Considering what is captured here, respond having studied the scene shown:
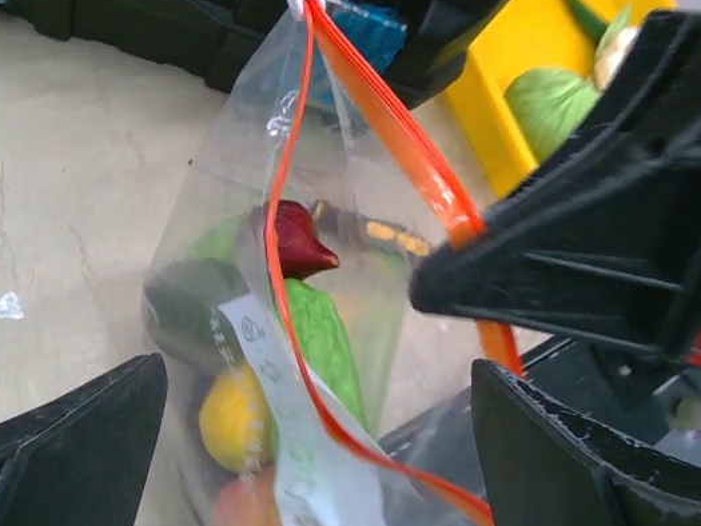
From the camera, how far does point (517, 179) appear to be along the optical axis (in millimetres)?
517

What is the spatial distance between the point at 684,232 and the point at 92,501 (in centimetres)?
17.4

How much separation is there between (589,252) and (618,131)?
0.126 feet

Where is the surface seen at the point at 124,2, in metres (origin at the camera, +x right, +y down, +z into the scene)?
(-0.132, -0.153, 0.336)

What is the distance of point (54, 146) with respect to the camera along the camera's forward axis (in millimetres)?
380

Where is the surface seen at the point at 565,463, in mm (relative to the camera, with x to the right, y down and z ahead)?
(32, 30, 85)

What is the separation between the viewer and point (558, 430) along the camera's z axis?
94mm

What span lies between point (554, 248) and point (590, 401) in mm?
408

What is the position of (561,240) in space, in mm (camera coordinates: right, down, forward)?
(64, -7, 175)

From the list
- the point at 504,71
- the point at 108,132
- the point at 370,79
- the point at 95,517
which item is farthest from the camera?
the point at 504,71

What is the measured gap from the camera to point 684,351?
0.180 metres

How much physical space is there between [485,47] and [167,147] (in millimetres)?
362

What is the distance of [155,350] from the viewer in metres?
0.368

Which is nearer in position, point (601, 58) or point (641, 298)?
point (641, 298)

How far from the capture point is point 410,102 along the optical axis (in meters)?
0.400

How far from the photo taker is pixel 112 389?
11.4 cm

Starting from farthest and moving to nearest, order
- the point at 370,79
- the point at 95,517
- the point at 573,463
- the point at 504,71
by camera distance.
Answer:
the point at 504,71 → the point at 370,79 → the point at 95,517 → the point at 573,463

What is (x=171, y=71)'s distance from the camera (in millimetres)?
434

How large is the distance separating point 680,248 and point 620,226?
0.020 metres

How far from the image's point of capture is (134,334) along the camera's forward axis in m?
0.370

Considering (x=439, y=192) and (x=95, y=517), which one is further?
(x=439, y=192)

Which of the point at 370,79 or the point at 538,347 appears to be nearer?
the point at 370,79

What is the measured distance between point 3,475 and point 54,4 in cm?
36.9
